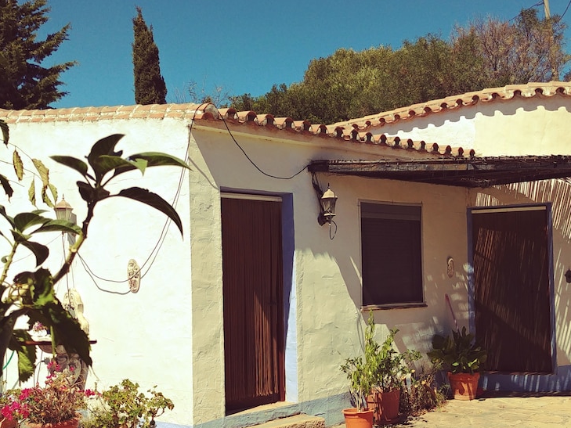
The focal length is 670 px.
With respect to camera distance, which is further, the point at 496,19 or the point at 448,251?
the point at 496,19

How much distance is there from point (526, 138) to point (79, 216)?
21.9ft

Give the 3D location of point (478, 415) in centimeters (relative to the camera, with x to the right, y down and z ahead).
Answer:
(250, 263, 847)

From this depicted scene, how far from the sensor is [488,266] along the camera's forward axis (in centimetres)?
1040

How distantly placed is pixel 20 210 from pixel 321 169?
12.2 ft

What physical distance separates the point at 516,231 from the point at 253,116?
16.7ft

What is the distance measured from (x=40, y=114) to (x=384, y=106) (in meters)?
16.8

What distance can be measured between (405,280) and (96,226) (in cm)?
426

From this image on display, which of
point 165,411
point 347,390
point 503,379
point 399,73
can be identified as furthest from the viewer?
point 399,73

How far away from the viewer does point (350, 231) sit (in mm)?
8710

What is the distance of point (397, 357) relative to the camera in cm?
863

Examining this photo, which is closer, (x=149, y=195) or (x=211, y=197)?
(x=149, y=195)

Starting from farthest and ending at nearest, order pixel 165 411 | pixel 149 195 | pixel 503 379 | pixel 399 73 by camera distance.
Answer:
pixel 399 73 > pixel 503 379 > pixel 165 411 > pixel 149 195

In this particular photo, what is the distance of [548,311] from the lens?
32.4ft

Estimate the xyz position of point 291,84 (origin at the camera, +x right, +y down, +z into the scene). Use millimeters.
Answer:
(286, -5179, 27367)

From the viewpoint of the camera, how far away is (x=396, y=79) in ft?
79.5

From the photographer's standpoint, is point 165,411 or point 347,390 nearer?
point 165,411

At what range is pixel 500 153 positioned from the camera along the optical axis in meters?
10.3

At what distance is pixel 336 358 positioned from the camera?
27.2 feet

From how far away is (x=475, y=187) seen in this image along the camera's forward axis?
10398 millimetres

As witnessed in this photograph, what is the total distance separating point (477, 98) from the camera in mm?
10434

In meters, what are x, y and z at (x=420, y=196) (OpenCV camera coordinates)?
(1.97, -0.25, 9.75)

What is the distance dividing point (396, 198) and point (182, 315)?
375 centimetres
